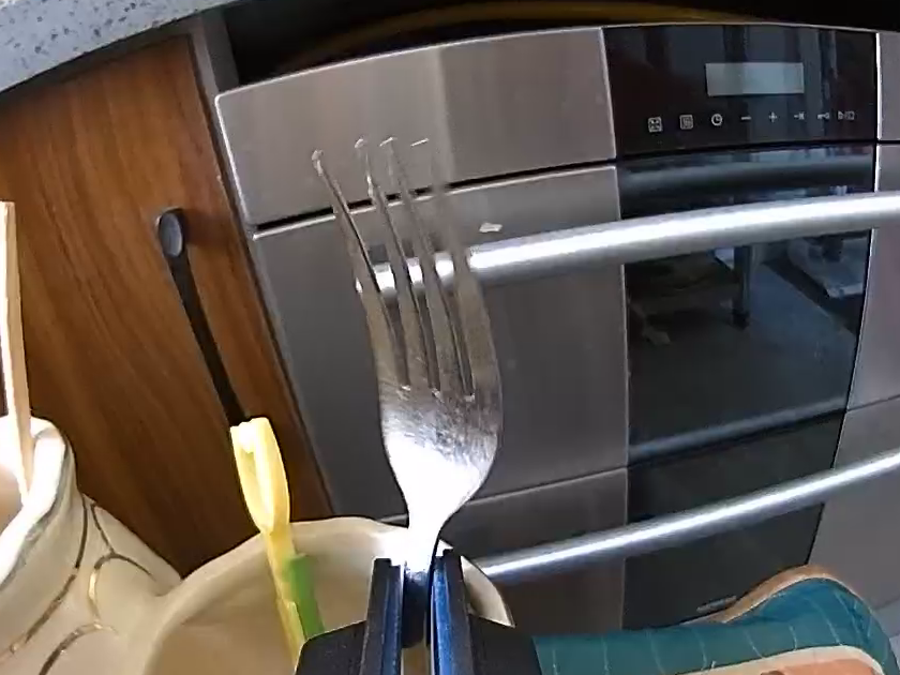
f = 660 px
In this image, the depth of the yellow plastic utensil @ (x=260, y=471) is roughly 134mm.
